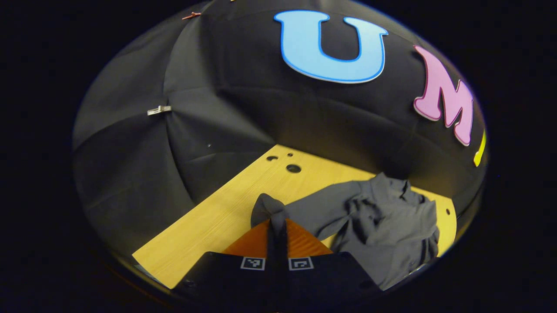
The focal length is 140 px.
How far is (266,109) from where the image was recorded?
48.4 cm

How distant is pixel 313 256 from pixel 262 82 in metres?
0.501

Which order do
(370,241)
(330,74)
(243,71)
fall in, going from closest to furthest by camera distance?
1. (370,241)
2. (330,74)
3. (243,71)

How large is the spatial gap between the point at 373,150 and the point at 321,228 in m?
0.332

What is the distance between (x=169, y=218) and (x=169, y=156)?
0.385 metres

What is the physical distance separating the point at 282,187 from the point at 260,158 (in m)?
0.186

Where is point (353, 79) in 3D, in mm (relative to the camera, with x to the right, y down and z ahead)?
(196, -237, 267)

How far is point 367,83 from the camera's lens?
0.256 m

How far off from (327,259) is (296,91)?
17.48 inches

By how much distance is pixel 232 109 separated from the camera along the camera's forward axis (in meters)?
0.529

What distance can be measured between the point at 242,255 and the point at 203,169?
61.6 cm

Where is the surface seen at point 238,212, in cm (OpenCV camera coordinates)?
(-9.7, 14.8, 30.6)

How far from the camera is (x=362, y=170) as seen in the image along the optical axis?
481mm

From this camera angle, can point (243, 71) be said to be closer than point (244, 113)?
Yes

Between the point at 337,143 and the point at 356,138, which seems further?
the point at 337,143

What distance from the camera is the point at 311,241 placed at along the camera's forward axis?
0.307 feet

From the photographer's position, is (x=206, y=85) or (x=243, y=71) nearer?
(x=243, y=71)

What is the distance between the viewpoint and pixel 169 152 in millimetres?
468

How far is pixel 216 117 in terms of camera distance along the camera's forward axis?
20.47 inches

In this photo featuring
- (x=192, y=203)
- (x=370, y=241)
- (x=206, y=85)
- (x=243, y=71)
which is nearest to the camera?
(x=370, y=241)

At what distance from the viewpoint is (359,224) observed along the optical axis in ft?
0.818

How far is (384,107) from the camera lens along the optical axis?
274mm

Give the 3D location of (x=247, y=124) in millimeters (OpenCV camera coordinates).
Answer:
(-132, -169, 569)
